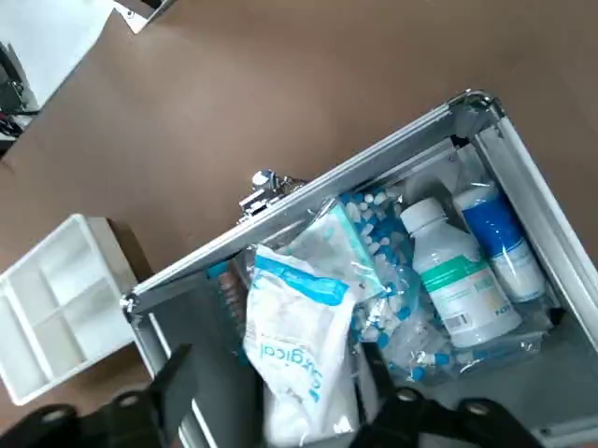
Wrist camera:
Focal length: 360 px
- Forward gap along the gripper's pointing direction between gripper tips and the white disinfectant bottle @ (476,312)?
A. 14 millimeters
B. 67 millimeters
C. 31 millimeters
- B
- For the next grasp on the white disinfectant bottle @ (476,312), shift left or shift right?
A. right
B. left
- A
